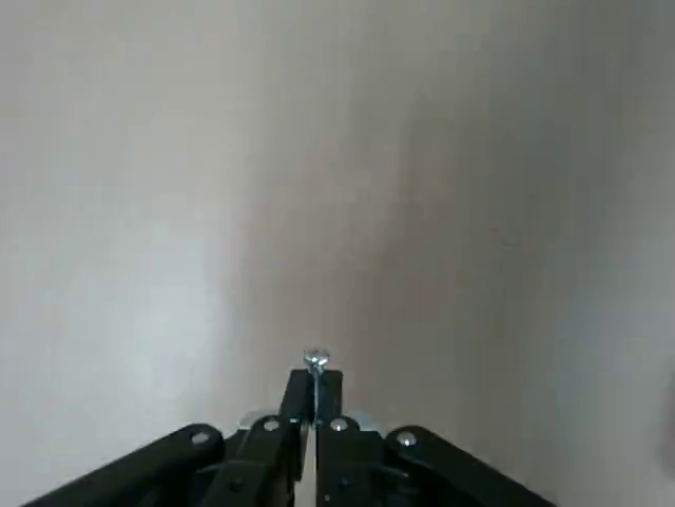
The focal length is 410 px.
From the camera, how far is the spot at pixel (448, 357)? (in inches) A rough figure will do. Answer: 12in
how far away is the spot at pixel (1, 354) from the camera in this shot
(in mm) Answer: 280mm
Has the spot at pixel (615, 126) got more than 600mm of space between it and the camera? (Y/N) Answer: N
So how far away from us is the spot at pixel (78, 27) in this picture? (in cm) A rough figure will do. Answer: 26cm
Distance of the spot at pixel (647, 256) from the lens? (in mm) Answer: 307mm
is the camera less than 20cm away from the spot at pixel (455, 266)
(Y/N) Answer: N
